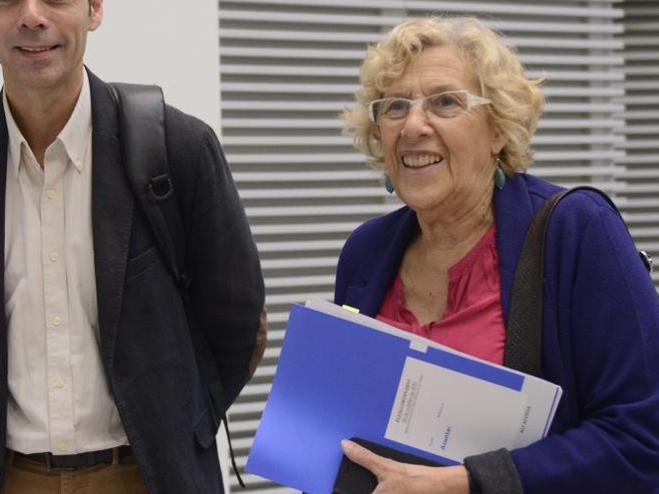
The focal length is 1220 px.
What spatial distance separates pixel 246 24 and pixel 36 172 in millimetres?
2776

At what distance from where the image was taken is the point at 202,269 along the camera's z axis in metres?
2.51

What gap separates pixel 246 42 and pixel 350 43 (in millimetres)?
507

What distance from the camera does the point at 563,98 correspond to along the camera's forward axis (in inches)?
233

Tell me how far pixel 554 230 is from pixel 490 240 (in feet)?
0.48

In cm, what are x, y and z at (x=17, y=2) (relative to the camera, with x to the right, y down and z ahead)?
(-60, -47, 234)

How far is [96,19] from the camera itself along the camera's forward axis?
99.5 inches

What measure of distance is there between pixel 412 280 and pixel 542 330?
1.10 feet

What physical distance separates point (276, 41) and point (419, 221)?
306cm

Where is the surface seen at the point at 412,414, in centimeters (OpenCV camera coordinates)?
(14, 28, 200)

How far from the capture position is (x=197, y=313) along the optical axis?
2.56 metres

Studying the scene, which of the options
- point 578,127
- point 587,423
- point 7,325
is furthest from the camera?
point 578,127

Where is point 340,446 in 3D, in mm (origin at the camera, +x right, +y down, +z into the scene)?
(18, 337, 2046)

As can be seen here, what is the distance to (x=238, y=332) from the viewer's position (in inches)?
102

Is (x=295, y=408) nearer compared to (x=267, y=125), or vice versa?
(x=295, y=408)

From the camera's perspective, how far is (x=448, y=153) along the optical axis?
214 cm

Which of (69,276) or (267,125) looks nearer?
(69,276)

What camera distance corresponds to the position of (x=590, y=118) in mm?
5936

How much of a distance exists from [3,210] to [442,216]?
870 mm

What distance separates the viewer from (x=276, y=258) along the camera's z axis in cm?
512

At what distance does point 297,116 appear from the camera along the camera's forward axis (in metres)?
5.22

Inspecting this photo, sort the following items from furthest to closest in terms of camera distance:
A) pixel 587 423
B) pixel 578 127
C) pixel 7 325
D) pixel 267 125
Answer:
pixel 578 127, pixel 267 125, pixel 7 325, pixel 587 423

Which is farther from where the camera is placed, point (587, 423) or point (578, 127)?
point (578, 127)
